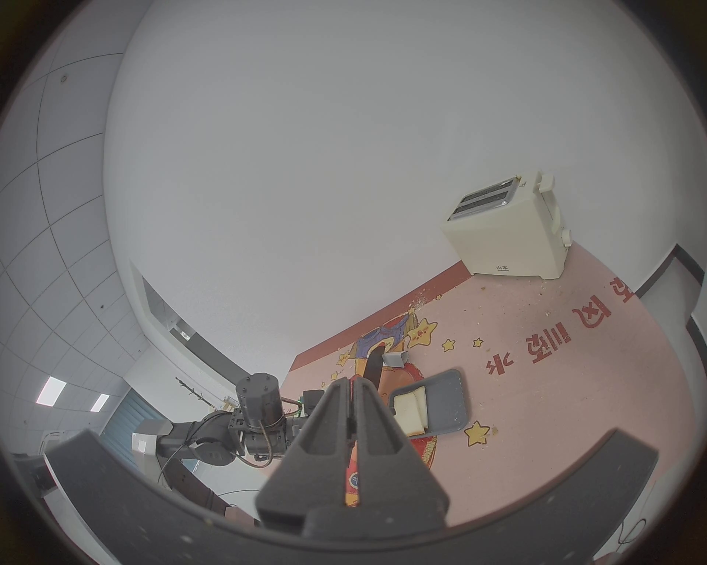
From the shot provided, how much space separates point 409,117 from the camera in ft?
1.146

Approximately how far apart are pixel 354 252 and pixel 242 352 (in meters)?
1.018

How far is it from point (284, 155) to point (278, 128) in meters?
0.083

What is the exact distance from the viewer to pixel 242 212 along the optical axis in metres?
0.580

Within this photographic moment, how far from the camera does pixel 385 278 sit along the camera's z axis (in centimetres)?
57.5

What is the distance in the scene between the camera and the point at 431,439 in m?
0.236

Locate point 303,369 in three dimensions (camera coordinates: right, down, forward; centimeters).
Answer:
(-19.1, 33.7, 68.6)

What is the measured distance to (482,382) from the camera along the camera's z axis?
25.5cm

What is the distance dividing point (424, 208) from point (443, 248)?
120 millimetres

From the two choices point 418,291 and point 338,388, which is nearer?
point 338,388

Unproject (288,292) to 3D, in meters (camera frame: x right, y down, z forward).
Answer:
(-0.246, 0.038, 0.703)

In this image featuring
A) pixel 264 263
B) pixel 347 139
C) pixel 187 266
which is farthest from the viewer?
pixel 187 266

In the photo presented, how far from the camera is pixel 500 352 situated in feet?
0.894

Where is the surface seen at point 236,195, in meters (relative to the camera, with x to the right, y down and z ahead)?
(-0.395, -0.302, 0.553)

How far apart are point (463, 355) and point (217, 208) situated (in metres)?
0.884

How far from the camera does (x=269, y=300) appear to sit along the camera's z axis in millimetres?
750

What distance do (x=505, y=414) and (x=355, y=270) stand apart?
503 mm

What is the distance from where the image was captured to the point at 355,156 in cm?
42.8

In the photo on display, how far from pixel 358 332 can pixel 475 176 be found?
58.2 centimetres

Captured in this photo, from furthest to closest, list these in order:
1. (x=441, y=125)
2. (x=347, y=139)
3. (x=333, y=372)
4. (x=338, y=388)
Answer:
(x=333, y=372), (x=347, y=139), (x=441, y=125), (x=338, y=388)

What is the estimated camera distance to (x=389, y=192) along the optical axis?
0.454m

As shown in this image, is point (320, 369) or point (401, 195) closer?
point (401, 195)

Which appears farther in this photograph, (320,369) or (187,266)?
(187,266)
